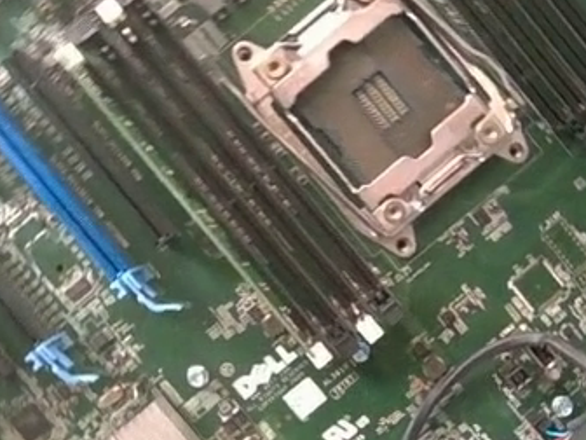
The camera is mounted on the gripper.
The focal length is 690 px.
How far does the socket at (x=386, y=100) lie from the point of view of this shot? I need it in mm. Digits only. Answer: 258
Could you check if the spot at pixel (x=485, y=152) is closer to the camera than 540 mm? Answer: Yes
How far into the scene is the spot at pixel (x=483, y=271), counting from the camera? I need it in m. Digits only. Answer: 0.256
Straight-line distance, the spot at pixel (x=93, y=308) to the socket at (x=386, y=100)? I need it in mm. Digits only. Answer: 136
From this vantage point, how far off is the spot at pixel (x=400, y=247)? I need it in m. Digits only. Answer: 0.259
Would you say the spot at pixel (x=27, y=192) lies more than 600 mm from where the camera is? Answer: No
